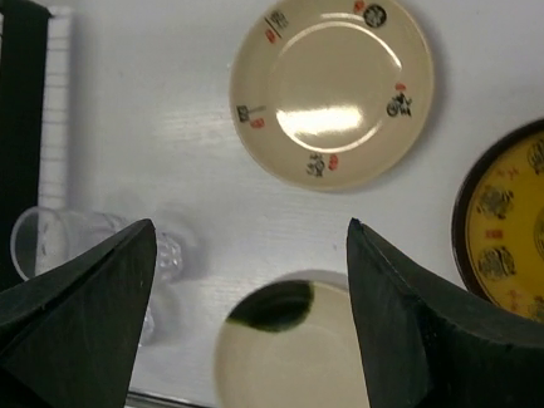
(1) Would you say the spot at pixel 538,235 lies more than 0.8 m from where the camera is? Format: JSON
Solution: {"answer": false}
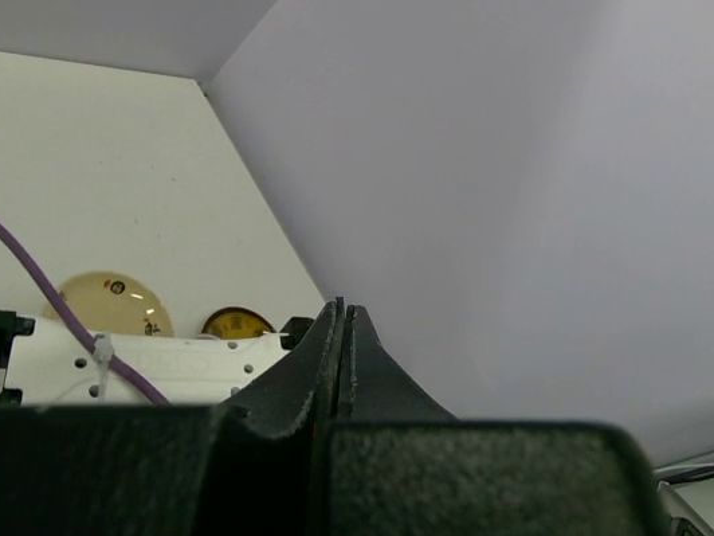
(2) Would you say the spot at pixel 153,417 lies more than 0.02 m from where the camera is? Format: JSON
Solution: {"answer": true}
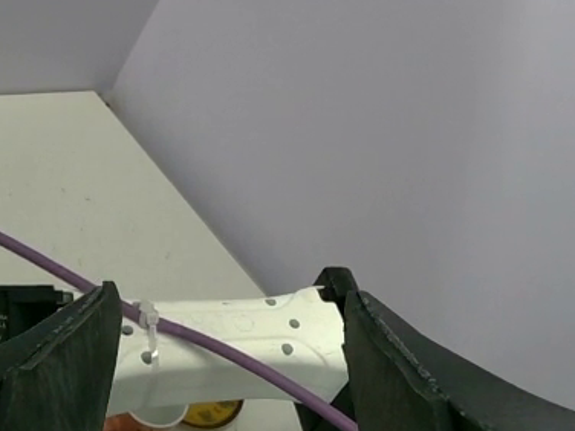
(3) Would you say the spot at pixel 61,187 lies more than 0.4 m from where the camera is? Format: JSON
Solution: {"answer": true}
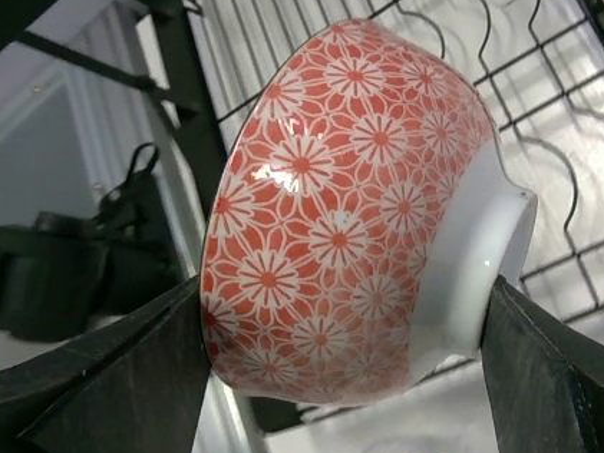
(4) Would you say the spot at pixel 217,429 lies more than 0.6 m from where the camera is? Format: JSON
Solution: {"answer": false}
